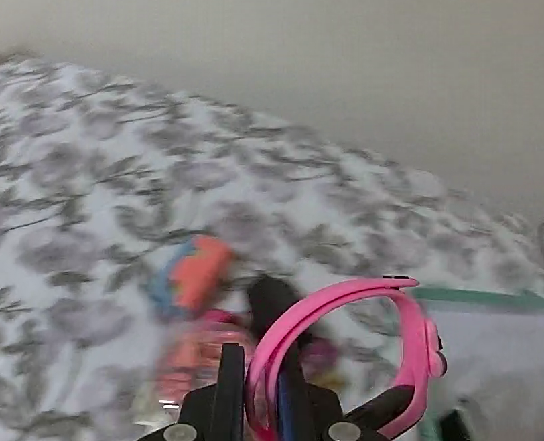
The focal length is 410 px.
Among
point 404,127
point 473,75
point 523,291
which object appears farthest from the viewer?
point 404,127

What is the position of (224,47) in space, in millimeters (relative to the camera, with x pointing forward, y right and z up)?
(517, -62, 233)

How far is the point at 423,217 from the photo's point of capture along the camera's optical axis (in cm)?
45.3

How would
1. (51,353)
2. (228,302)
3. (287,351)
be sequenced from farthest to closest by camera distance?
(228,302)
(51,353)
(287,351)

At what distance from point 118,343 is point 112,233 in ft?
0.36

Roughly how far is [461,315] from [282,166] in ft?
0.82

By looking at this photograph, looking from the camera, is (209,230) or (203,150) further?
(203,150)

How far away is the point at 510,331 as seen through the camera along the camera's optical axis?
1.192ft

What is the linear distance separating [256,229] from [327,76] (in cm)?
24.8

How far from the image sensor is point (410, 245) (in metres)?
0.42

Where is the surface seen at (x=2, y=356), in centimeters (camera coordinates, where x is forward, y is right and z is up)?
(24.4, -19.8, -9.7)

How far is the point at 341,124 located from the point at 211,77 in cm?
19.0

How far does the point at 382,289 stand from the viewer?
0.13 metres

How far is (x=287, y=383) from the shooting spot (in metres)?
0.10

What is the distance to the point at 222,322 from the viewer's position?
264 mm

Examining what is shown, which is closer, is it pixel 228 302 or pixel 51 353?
pixel 51 353

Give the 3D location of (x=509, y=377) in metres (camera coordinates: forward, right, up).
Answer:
(0.325, 0.229, -0.145)

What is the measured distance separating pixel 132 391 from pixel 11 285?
13.7 centimetres

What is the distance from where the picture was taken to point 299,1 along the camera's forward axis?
1.502 feet

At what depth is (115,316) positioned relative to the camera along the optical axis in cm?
29.2

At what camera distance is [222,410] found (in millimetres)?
84

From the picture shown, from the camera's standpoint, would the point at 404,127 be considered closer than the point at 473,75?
No

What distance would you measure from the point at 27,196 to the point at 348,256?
319 mm
